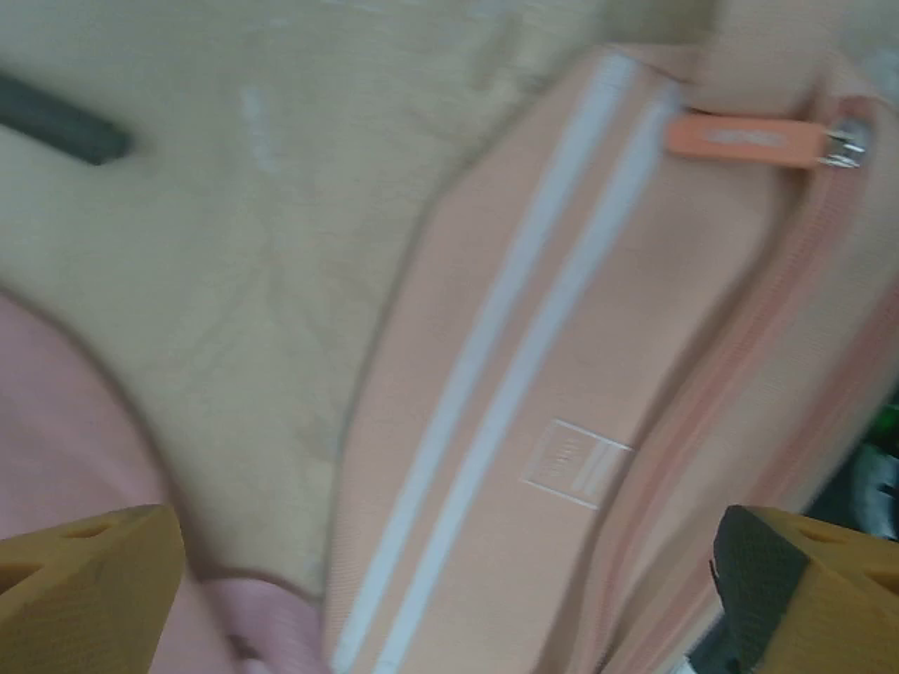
Is it a move to the right to line the TCP up with the peach pencil pouch @ x=562, y=393? Return a boolean.
Answer:
True
After going 1 inch forward, am I still short of the peach pencil pouch @ x=562, y=393? Return a boolean.
Answer:
True
